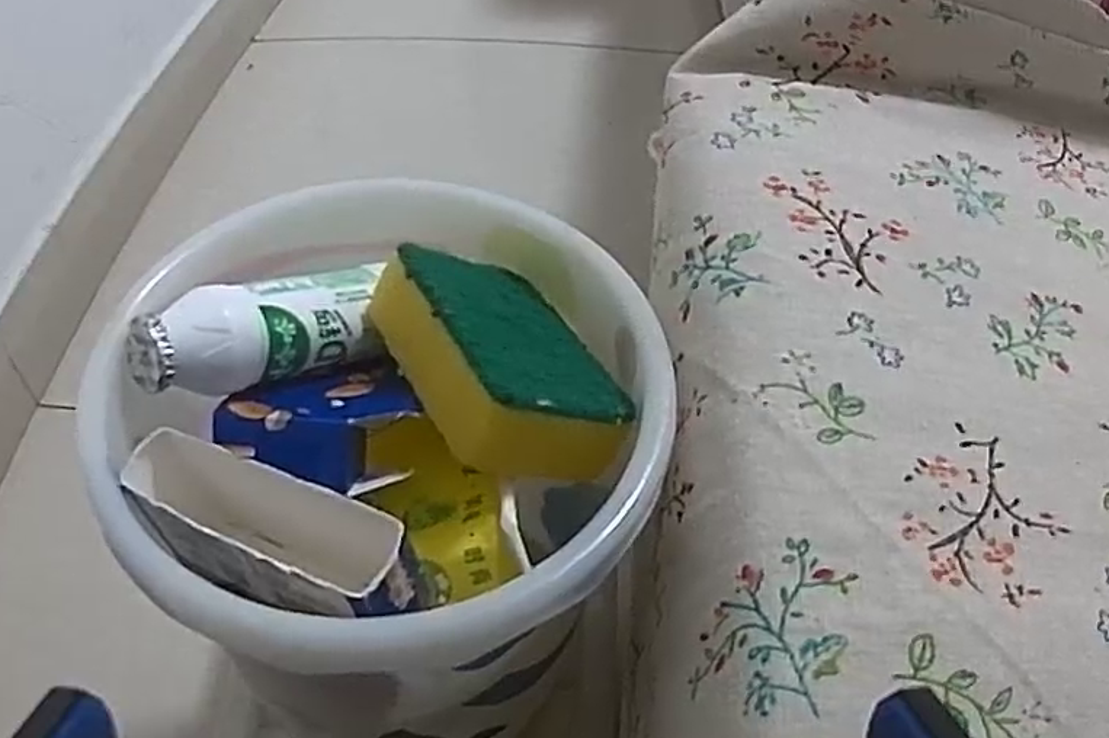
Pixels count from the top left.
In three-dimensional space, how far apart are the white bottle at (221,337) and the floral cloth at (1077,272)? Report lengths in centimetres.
30.8
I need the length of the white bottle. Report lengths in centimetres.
8.3
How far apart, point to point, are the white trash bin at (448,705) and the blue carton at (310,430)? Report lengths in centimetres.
10.4
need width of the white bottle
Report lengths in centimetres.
3.2
